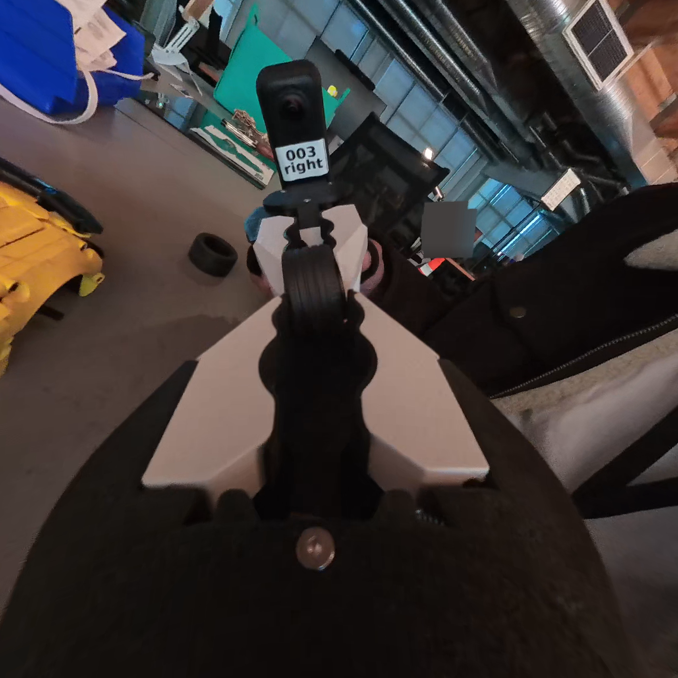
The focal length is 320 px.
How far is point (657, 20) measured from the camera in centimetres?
282.7

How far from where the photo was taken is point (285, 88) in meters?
0.207

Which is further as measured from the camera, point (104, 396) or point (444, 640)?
point (104, 396)

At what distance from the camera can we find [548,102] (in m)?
4.697

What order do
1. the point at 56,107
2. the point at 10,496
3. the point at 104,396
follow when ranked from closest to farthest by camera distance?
the point at 10,496, the point at 104,396, the point at 56,107

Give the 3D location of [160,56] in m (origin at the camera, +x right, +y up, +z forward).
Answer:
(-0.577, 0.911, 0.959)

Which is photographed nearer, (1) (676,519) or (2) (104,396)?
(2) (104,396)

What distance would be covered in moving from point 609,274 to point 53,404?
427 millimetres

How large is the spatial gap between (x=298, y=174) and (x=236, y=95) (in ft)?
3.755

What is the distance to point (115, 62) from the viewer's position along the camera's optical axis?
42.1 centimetres

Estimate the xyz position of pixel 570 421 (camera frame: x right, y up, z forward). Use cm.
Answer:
(20.0, -7.0, 29.4)

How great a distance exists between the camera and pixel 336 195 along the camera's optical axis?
0.781 feet

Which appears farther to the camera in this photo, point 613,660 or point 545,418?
point 545,418

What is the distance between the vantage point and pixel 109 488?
0.060 metres

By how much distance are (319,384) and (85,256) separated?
0.174 meters

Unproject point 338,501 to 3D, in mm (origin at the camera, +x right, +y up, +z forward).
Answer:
(-1, -94, 190)

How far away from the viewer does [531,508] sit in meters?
0.062

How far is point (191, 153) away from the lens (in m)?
0.526

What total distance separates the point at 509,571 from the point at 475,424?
0.103ft

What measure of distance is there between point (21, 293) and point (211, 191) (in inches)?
15.55

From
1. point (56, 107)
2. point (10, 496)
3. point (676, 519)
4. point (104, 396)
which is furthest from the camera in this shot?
point (56, 107)

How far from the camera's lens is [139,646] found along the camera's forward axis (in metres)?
0.041

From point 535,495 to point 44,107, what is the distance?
0.505 metres
